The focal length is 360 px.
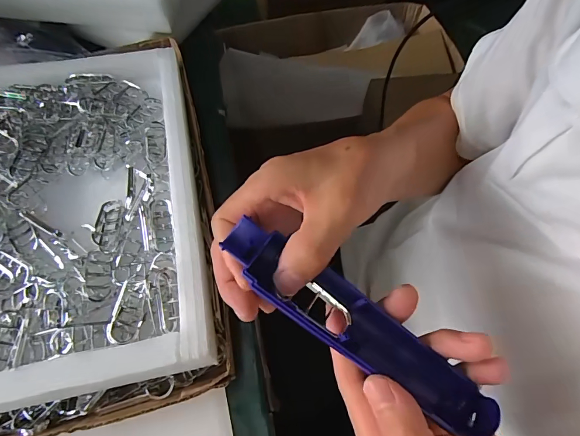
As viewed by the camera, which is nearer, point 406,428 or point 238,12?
point 406,428

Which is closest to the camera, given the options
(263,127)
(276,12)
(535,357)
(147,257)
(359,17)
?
(535,357)

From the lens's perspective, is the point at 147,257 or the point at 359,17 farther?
the point at 359,17

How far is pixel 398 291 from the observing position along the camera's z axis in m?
0.219

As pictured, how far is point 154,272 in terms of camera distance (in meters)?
0.283

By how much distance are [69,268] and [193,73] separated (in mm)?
974

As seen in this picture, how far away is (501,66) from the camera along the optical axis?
305 mm

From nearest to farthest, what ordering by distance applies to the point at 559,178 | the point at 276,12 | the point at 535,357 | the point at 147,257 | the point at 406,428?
the point at 406,428 < the point at 559,178 < the point at 535,357 < the point at 147,257 < the point at 276,12

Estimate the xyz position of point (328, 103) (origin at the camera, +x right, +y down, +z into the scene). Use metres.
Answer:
(0.090, -0.274, 0.871)

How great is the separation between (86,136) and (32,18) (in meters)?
0.243

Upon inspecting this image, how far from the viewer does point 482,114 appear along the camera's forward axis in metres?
0.345

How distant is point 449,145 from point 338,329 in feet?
0.740

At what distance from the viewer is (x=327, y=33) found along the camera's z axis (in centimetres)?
109.0

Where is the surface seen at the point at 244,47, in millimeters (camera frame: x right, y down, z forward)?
(-139, -516, 1080)

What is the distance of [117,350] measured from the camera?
0.829 feet

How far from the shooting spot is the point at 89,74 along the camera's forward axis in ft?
1.298

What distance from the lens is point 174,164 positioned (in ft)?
1.092

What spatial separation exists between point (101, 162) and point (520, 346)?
15.27 inches

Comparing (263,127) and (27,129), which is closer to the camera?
(27,129)

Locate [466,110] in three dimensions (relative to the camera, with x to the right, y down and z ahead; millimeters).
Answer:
(171, -105, 361)

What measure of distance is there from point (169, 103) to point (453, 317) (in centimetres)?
33.9

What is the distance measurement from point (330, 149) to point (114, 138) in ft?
0.800

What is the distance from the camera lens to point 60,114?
1.195 ft
